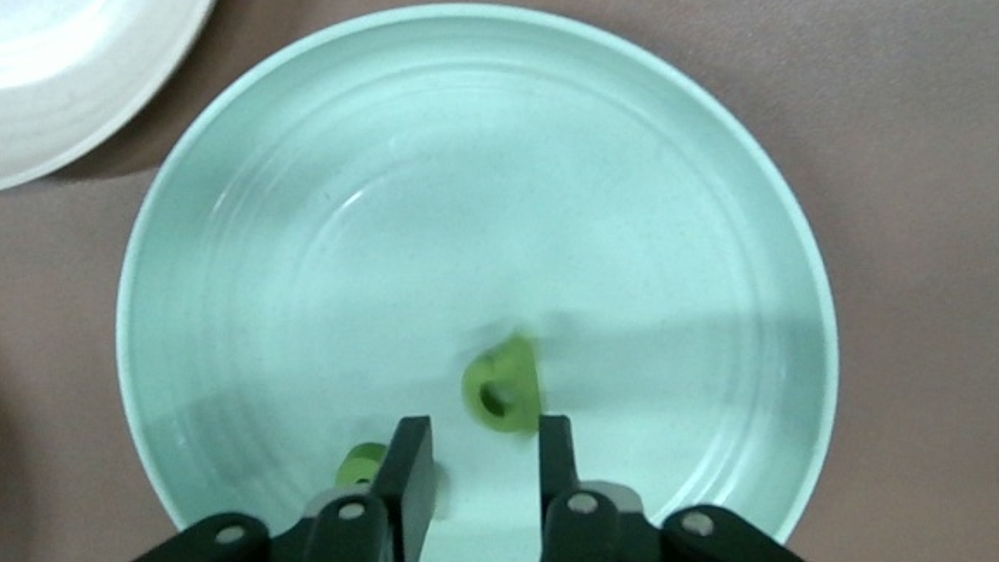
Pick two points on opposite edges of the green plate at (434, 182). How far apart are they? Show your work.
True span ≈ 19.3 cm
Opposite edges: (120, 311), (832, 311)
Span in the image = 832 − 120 = 712 px
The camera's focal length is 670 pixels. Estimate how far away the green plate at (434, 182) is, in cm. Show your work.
Depth = focal length × true span ÷ span in the image = 670 × 19.3 ÷ 712 = 18.2 cm
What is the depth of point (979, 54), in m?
0.185
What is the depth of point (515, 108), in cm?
18.6
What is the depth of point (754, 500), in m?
0.190
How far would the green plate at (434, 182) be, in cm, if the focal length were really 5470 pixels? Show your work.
Depth = focal length × true span ÷ span in the image = 5470 × 19.3 ÷ 712 = 148.3 cm
